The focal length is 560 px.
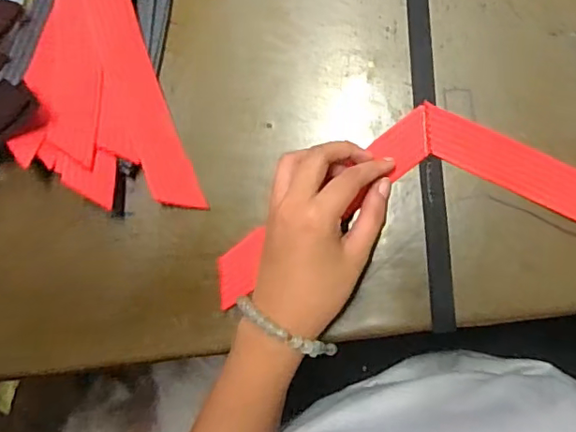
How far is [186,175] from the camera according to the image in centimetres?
41.9

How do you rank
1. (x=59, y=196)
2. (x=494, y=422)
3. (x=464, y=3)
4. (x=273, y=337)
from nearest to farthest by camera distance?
(x=494, y=422)
(x=273, y=337)
(x=464, y=3)
(x=59, y=196)

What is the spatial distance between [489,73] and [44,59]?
31.4 cm

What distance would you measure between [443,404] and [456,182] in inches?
5.84

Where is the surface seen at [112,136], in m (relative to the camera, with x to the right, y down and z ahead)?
(-0.121, -0.057, 0.409)

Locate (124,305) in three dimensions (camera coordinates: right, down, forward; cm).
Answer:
(-11.3, 6.2, 41.6)

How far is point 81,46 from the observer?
0.404 m

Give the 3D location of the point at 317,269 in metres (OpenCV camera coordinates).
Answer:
(0.019, 0.032, 0.345)

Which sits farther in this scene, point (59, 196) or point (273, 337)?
point (59, 196)

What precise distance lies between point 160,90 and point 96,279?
14.3 centimetres

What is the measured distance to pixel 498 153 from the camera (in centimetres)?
38.0

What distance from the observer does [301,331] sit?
0.351 meters

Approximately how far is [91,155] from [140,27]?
100 mm

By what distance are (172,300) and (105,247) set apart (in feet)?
0.210

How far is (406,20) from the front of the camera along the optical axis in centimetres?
39.8

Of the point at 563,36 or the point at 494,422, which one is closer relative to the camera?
the point at 494,422

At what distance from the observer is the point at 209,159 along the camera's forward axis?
1.375ft

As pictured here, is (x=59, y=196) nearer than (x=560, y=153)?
No

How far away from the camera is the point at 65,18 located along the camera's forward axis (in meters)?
0.405

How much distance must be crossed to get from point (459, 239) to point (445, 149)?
0.065m

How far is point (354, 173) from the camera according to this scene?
0.365 m

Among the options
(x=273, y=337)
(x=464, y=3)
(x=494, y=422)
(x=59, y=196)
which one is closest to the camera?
(x=494, y=422)

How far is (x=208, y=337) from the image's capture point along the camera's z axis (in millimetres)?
404
